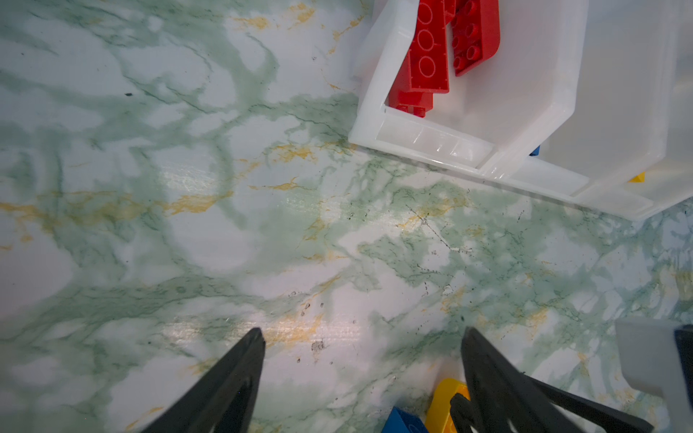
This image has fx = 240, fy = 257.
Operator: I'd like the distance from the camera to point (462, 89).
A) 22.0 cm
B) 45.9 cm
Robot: A
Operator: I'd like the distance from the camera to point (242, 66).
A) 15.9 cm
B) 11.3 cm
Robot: A
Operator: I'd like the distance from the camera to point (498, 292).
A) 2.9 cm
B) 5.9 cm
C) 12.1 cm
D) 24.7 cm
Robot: D
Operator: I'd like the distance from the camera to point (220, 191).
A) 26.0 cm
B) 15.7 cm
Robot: B
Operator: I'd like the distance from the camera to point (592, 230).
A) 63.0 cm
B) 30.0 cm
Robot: B
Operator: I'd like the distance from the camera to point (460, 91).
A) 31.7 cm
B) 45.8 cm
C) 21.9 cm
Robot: C
